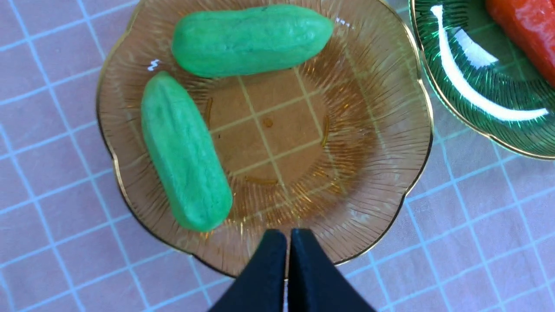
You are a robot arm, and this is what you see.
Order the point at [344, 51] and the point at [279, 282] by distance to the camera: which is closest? the point at [279, 282]
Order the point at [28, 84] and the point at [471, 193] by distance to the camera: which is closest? the point at [28, 84]
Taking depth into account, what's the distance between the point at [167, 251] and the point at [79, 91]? 5.6 in
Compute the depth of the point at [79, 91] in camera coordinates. 12.0 in
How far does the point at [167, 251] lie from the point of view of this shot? 12.4 in
